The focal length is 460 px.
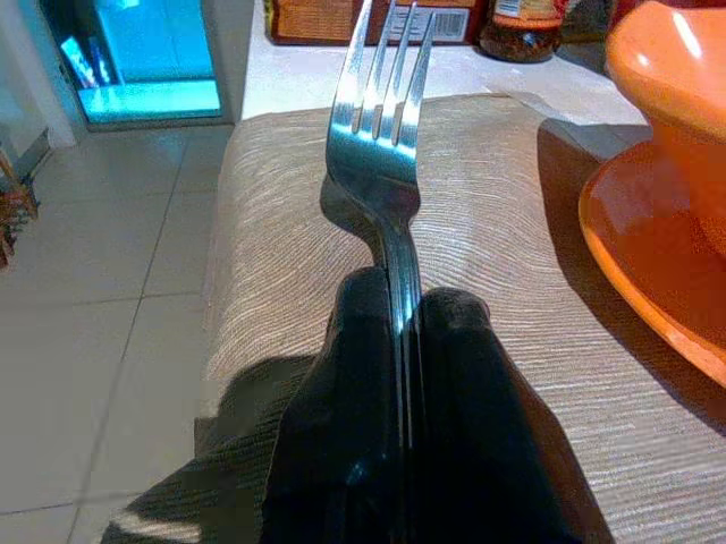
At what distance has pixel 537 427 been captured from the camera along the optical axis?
64mm

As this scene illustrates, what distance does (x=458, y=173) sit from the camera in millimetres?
193

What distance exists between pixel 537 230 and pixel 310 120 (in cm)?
13.1

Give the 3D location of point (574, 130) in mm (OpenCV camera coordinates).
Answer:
(112, -76, 246)

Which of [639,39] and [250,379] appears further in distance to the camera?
[639,39]

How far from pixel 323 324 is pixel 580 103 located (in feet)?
0.81

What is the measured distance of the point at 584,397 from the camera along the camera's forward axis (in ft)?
0.37

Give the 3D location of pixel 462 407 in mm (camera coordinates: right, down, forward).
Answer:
(13, 20, 65)

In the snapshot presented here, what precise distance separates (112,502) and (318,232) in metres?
0.88

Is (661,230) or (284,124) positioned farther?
(284,124)

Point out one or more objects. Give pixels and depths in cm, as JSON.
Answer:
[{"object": "fork", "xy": [386, 171], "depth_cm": 14.3}]

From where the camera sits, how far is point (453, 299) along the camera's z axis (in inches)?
3.55

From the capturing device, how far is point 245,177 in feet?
0.67

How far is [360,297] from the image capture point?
3.47 inches

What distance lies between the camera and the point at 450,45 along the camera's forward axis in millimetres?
377

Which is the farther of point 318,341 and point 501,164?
point 501,164

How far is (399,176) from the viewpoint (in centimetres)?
14.3

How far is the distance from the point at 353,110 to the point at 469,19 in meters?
0.28
